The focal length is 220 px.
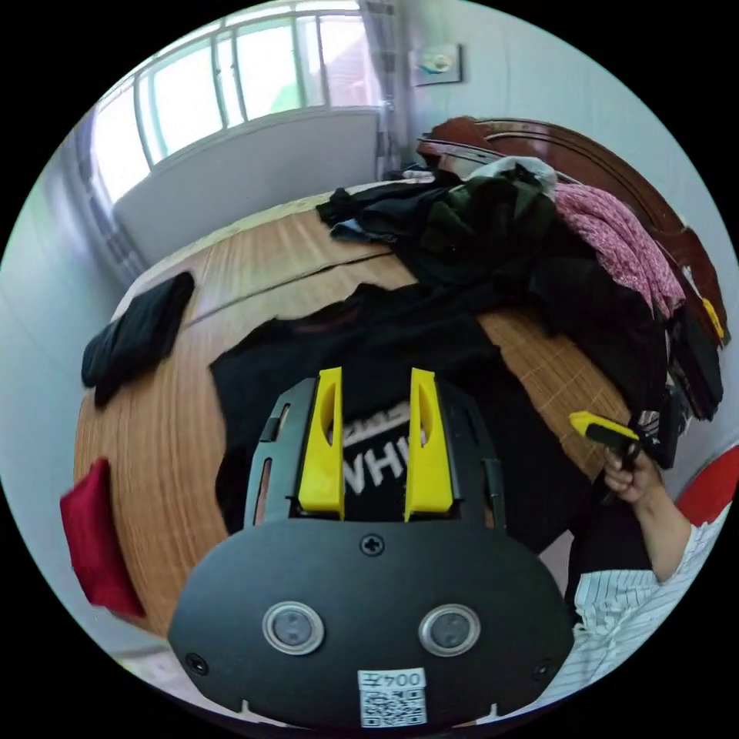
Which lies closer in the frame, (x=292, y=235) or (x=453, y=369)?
(x=453, y=369)

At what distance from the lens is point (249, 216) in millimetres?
1114

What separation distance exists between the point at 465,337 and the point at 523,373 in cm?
16.9

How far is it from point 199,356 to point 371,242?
706 millimetres

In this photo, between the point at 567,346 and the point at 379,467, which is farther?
the point at 567,346

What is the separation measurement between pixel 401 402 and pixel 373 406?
0.177ft

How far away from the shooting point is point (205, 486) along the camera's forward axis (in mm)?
327

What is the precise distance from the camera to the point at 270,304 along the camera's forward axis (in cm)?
57.2

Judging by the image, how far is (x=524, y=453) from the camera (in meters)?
0.325

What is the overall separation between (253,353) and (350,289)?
32.0 cm

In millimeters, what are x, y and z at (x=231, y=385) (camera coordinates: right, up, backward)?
(-322, -17, -421)

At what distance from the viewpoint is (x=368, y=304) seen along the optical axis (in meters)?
0.527

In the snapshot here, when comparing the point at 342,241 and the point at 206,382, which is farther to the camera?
the point at 342,241

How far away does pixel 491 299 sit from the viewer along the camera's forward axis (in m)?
0.538

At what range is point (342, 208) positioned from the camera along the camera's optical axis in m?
0.786

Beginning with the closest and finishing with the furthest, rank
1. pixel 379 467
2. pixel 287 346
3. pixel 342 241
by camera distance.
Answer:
1. pixel 379 467
2. pixel 287 346
3. pixel 342 241

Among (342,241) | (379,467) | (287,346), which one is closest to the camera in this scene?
(379,467)

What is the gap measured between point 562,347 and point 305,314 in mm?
726

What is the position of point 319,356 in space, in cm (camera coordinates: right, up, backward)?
(-12.1, 4.6, -45.1)

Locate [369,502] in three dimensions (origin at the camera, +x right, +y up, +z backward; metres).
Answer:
(-0.009, -0.196, -0.308)

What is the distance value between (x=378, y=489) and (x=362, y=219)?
836 mm

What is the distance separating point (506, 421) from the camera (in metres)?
0.360

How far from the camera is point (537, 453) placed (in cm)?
32.0
